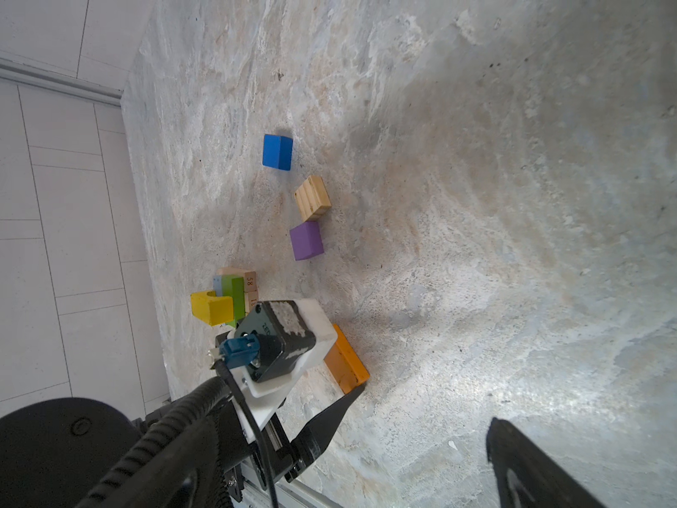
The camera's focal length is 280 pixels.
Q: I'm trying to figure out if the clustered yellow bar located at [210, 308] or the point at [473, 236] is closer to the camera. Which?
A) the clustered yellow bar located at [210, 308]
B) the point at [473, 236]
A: B) the point at [473, 236]
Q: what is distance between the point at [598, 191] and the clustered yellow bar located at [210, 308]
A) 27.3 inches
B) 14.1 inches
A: B) 14.1 inches
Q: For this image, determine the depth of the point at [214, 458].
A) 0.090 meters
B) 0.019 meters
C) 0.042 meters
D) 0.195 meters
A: A) 0.090 meters
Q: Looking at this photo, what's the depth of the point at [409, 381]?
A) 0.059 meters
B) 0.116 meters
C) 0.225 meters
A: C) 0.225 meters
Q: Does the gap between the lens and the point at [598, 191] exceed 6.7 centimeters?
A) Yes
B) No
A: A) Yes
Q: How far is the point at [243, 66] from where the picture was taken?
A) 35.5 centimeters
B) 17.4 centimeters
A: A) 35.5 centimeters
